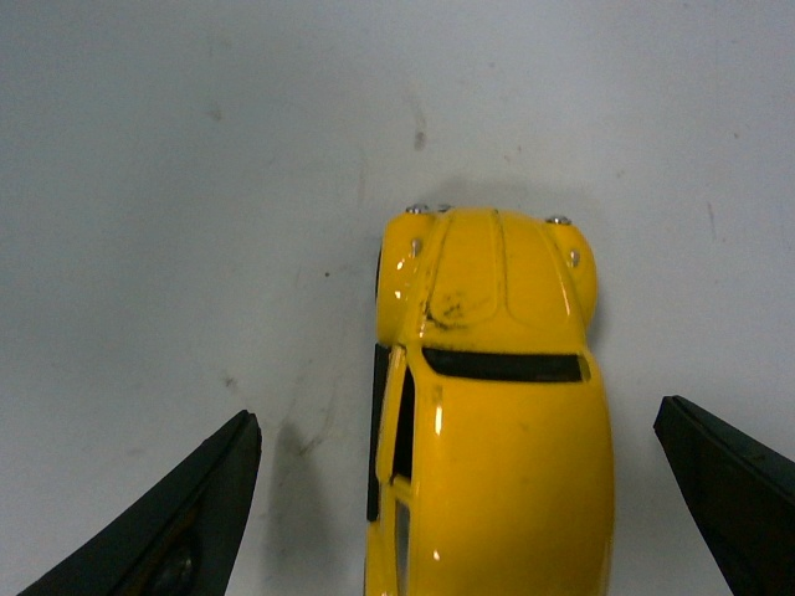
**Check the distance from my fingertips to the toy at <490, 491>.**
Something like 2.4 cm.

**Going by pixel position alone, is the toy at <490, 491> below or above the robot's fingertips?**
The toy at <490, 491> appears below the robot's fingertips in the photo.

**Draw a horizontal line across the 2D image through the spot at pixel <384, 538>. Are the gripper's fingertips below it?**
No.

